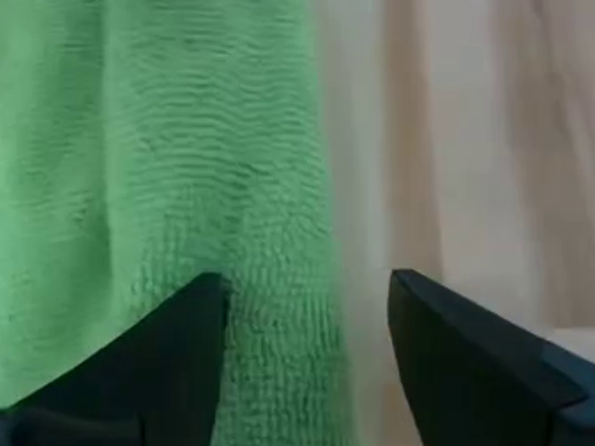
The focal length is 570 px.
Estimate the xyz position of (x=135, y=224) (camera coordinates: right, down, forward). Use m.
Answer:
(-0.031, 0.000, 0.107)

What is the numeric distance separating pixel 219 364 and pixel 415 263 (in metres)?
0.065

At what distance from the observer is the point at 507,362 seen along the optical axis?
71 mm

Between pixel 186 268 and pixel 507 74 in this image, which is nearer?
pixel 186 268

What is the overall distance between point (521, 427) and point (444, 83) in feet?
0.341

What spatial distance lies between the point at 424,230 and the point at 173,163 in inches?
2.63

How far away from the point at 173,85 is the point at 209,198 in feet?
0.080

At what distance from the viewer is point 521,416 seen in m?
0.065

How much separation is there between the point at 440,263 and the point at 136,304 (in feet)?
0.245

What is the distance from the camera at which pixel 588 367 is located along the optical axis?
0.071 m

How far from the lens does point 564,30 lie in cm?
15.0

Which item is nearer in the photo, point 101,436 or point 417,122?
point 101,436

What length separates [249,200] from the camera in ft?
0.365

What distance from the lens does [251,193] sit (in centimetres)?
11.1

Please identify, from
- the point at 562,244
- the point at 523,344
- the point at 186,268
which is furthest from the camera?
the point at 562,244

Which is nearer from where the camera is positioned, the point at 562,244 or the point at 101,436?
the point at 101,436

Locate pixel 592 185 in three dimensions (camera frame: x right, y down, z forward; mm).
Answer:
(70, -9, 143)

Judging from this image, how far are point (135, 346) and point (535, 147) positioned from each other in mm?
113

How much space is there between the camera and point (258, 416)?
104mm

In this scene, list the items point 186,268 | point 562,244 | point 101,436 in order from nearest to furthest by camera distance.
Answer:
point 101,436 < point 186,268 < point 562,244

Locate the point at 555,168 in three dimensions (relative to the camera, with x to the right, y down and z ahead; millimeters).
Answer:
(62, -13, 144)

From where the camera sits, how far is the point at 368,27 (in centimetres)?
15.5

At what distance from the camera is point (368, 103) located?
0.152 m
